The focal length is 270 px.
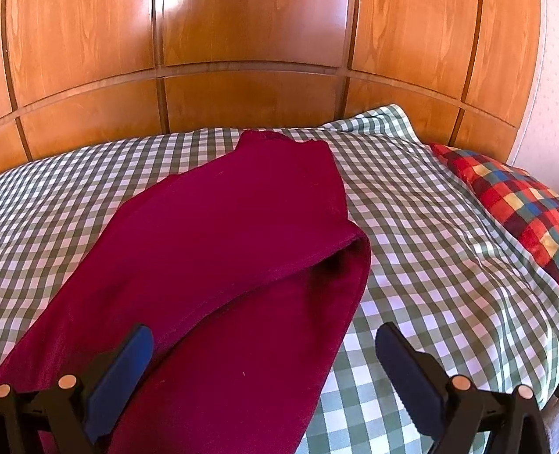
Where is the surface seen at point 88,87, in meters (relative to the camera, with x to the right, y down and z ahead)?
(-0.403, -0.319, 0.424)

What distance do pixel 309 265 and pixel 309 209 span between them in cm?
7.0

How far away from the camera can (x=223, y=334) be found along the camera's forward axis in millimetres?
156

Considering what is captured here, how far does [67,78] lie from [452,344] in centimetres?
79.1

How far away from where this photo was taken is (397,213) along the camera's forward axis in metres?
0.365

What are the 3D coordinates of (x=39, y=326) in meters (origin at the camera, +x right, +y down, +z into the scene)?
(-0.198, 0.078, 0.147)

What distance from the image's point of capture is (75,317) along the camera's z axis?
0.156 meters

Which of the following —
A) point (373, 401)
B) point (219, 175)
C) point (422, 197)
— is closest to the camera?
point (373, 401)

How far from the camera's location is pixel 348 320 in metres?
0.207

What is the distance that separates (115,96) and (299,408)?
24.65 inches

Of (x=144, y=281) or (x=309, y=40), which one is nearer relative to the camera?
(x=144, y=281)

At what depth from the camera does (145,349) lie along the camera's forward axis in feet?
0.292

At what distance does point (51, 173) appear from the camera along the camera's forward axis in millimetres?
376

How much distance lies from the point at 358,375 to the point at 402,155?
1.551 feet

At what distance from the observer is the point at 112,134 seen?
510mm

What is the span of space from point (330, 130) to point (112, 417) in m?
0.612

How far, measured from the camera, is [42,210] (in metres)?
0.299

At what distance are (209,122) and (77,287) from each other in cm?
47.2

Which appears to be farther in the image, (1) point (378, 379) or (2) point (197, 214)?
(2) point (197, 214)

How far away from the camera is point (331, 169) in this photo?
0.385 meters

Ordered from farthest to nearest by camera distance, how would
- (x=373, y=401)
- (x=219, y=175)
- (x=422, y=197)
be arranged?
(x=422, y=197), (x=219, y=175), (x=373, y=401)

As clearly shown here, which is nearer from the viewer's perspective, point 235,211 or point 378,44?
point 235,211

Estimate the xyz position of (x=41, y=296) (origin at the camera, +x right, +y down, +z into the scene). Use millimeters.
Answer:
(-250, 68, 197)
